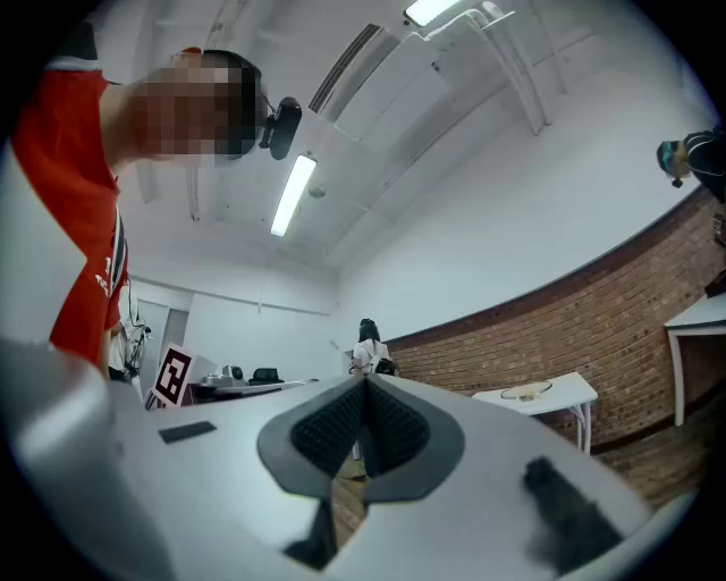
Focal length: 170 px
**Kindly provide the distance between the spot at pixel (397, 241) and the spot at pixel (509, 361). I need it in m.**
I'd say 2.04 meters.

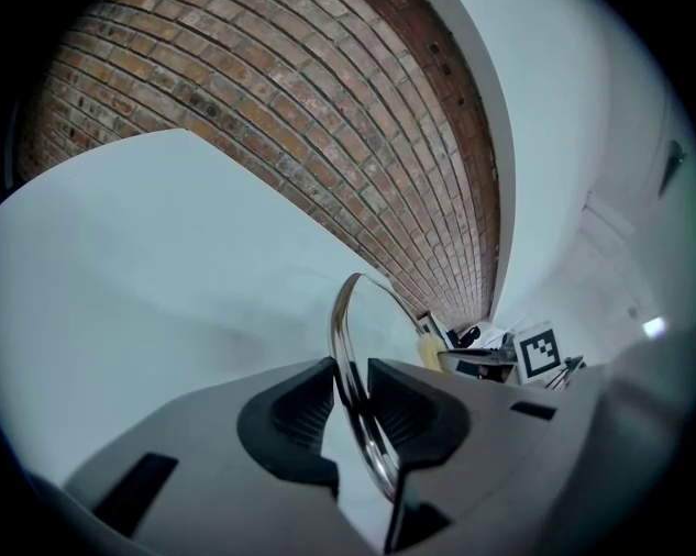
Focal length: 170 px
**Kindly provide the distance between the spot at pixel (416, 249) and the spot at pixel (386, 144). I need it in m.**
I'd say 0.51 meters.

